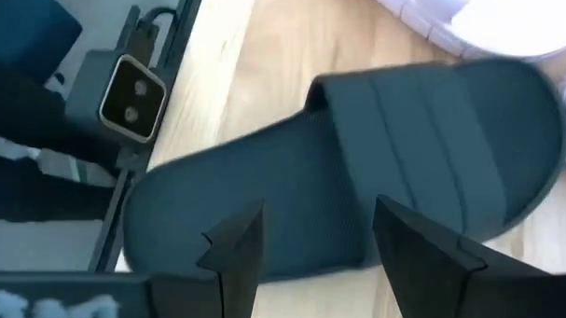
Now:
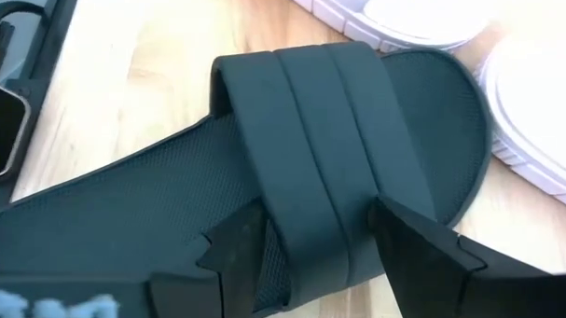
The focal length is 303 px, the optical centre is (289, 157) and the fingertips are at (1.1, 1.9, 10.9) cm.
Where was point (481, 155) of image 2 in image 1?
[553, 163]
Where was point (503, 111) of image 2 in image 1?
out of view
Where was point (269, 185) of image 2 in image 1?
[357, 176]
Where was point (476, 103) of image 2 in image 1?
[555, 113]
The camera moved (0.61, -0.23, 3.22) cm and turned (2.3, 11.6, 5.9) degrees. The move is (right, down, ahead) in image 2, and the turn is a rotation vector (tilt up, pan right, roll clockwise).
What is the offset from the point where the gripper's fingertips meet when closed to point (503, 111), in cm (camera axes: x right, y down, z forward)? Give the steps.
Same point in image 1: out of view, so can't triangulate
Depth by eye ≈ 13.9 cm
Right of the camera = (x - centre x) * depth / focal length = (503 - 289) * 13.9 / 303 = 9.8 cm
Down from the camera = (y - centre y) * depth / focal length = (111 - 157) * 13.9 / 303 = -2.1 cm
From the fingertips = (right, down, depth) - fingertips = (9.8, -2.1, 13.9) - (1.1, 1.9, 10.9) = (8.7, -4.0, 3.0) cm
Is that point where the fingertips would close? no
